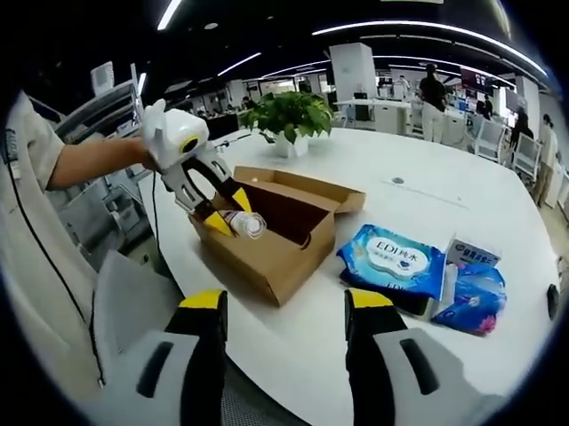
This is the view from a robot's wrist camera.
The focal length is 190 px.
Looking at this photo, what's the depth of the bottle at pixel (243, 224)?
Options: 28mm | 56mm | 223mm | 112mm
223mm
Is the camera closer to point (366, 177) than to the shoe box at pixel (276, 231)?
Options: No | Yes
No
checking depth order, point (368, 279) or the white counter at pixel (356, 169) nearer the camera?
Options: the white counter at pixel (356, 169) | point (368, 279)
point (368, 279)
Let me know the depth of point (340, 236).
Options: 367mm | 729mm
367mm
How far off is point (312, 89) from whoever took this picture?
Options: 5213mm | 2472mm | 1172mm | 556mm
5213mm
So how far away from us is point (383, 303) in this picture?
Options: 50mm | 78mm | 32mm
78mm
